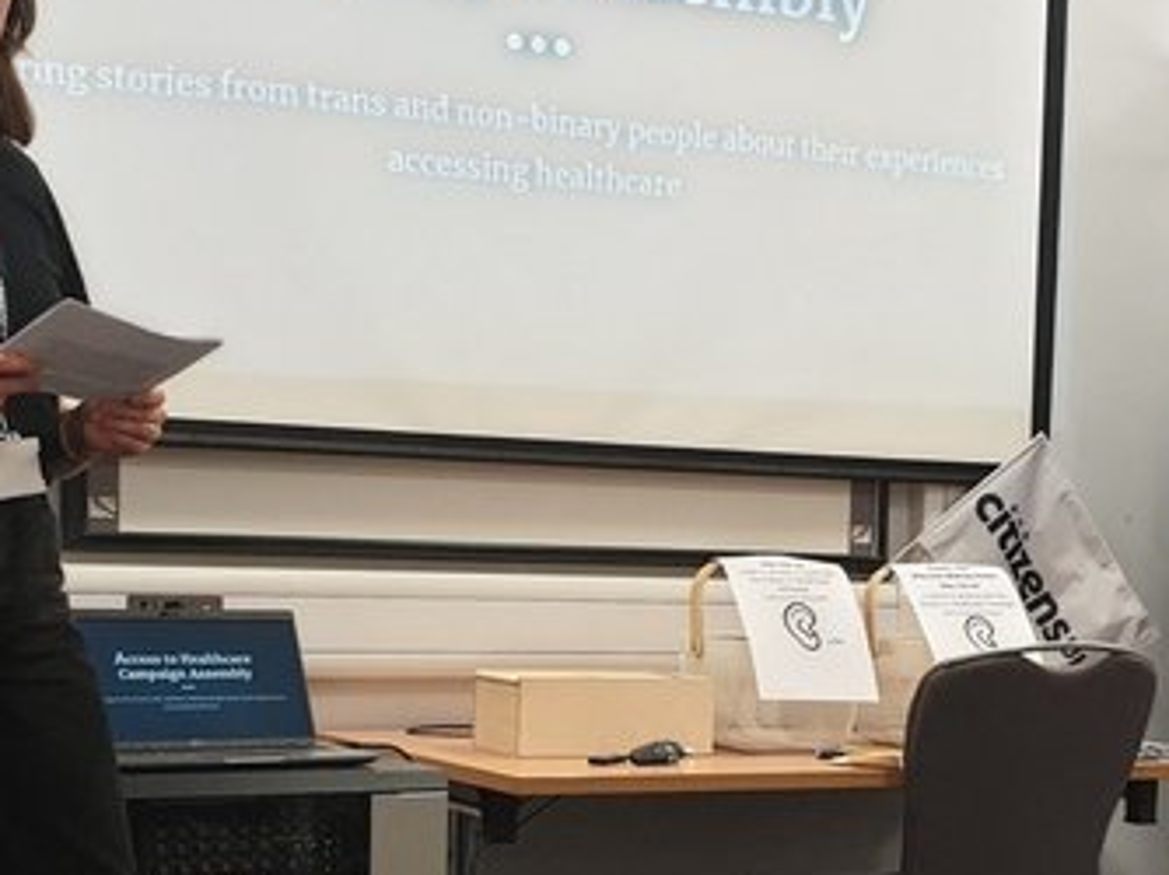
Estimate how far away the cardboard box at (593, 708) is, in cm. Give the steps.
Opposite edges: (472, 713), (714, 716)
True size ≈ 35.5 cm
Size in the image = √((714 − 472)² + (716 − 713)²) = 242 px
Focal length ≈ 2450 px
Distance from the camera = focal length × true size / size in the image = 2450 × 35.5 / 242 = 359.4 cm
